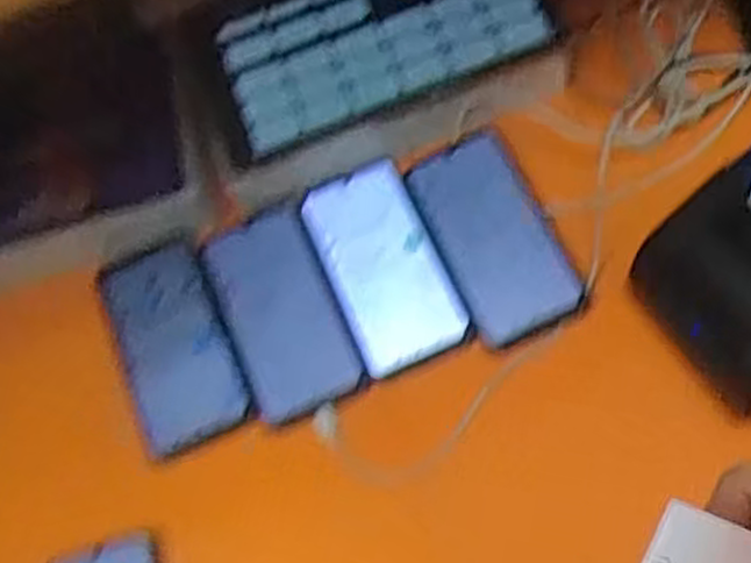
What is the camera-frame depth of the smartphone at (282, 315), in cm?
66.5
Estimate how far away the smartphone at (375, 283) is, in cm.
67.2
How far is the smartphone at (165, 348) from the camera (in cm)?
66.8
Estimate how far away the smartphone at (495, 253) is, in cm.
66.4
